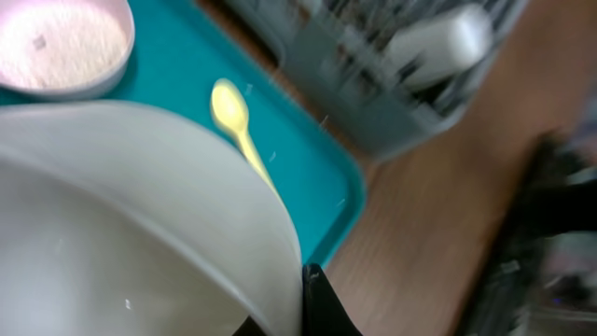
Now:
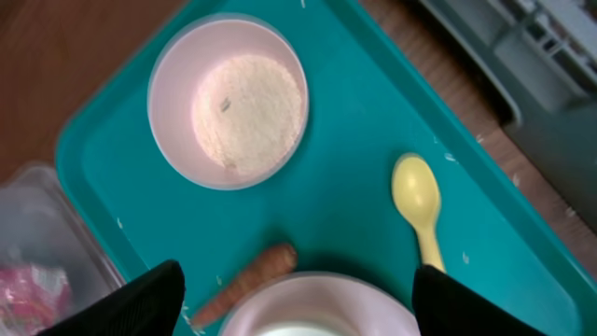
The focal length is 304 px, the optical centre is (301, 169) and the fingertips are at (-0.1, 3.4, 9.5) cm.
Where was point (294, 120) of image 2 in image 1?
[120, 51]
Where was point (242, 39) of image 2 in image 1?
out of view
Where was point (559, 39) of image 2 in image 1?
out of view
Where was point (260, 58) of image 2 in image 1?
[81, 5]
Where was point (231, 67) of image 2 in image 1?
[47, 11]
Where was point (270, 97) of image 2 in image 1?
[92, 37]
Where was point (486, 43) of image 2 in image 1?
[252, 10]
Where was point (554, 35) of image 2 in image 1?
out of view
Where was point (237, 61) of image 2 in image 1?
[54, 6]
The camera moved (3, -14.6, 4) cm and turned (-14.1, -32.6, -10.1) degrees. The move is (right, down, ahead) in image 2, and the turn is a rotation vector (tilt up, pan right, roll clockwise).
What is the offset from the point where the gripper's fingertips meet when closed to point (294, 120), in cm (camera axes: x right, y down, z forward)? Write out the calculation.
Same point in image 1: (120, 51)
Lens distortion: small
Without the rotation = (120, 51) rotated by (14.1, 32.6, 10.1) degrees = (330, -39)
Shift in y = -39 − 120 = -159 px
Pixels from centre = -39 − 169 = -208 px
Depth = (focal length × move down − pixels from centre × move ahead) / shift = (304 × (-14.6) − (-208) × 4) / (-159) = (-4438.4 − (-832)) / (-159) = -3606.4 / (-159) = 22.7 cm
Right of the camera = (x − centre x) × depth / focal length = (294 − 301) × 22.7 / 304 = -0.5 cm
Down from the camera = (y − centre y) × depth / focal length = (120 − 169) × 22.7 / 304 = -3.7 cm
From the fingertips = (right, down, depth) − fingertips = (-0.5, -3.7, 22.7) − (-0.1, 3.4, 9.5) = (-0.4, -7.1, 13.2) cm
Is that point where the fingertips would close? no
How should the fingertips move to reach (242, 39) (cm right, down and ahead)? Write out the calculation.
Same point in image 1: out of view, so can't triangulate
Depth ≈ 21.8 cm
Right of the camera = (x − centre x) × depth / focal length = (242 − 301) × 21.8 / 304 = -4.2 cm
Down from the camera = (y − centre y) × depth / focal length = (39 − 169) × 21.8 / 304 = -9.3 cm
From the fingertips = (right, down, depth) − fingertips = (-4.2, -9.3, 21.8) − (-0.1, 3.4, 9.5) = (-4.1, -12.7, 12.3) cm
Is that point where the fingertips would close? no
